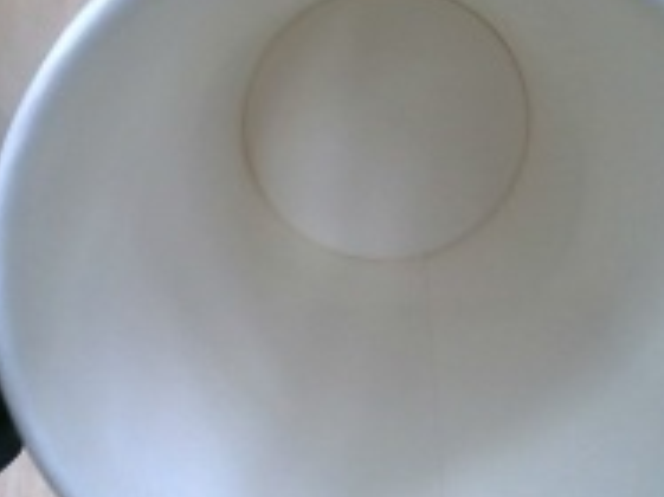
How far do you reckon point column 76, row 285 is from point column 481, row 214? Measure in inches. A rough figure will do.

about 3 in

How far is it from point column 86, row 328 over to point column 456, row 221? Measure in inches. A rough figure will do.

about 3 in

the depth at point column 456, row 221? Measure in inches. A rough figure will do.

about 5 in

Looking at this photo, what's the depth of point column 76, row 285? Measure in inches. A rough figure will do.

about 3 in

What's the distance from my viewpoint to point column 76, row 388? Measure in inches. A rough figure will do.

about 3 in

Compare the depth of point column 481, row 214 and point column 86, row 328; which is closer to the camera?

point column 86, row 328

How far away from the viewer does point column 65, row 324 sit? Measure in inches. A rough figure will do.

about 3 in

